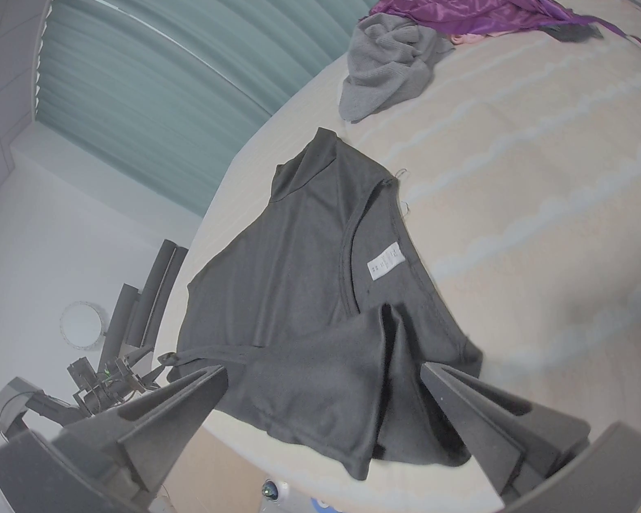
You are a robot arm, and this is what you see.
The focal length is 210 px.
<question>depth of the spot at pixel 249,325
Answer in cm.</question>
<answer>Approximately 25.9 centimetres.</answer>
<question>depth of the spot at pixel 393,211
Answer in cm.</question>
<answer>Approximately 18.4 centimetres.</answer>
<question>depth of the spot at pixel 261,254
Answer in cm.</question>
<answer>Approximately 32.7 centimetres.</answer>
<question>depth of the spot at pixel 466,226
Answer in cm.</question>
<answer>Approximately 13.5 centimetres.</answer>
